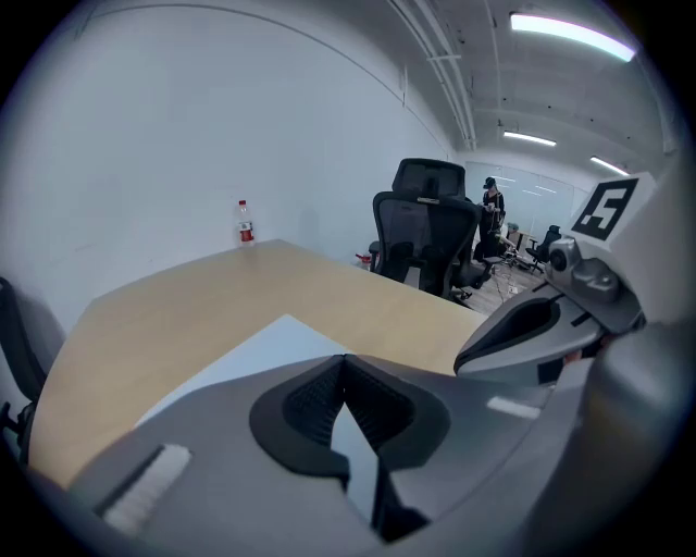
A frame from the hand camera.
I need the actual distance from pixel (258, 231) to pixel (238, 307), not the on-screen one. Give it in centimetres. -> 59 cm
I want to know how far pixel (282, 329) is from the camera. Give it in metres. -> 0.28 m
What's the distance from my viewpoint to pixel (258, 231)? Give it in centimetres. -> 79 cm
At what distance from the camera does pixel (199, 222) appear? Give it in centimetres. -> 56 cm
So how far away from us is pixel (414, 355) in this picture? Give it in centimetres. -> 23 cm
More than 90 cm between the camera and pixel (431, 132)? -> Yes
